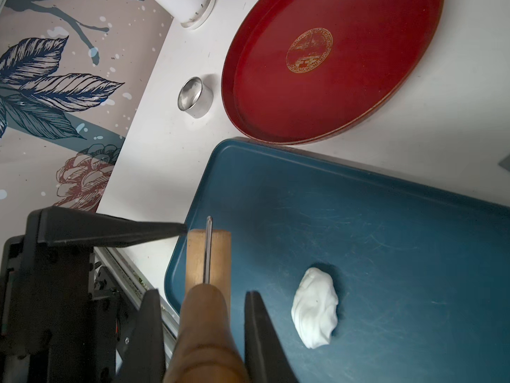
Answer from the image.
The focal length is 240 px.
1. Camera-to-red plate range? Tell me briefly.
About 33.9 cm from the camera.
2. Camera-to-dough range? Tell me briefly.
About 23.9 cm from the camera.
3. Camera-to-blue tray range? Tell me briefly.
About 20.7 cm from the camera.
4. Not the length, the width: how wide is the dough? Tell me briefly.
4.4 cm, roughly.
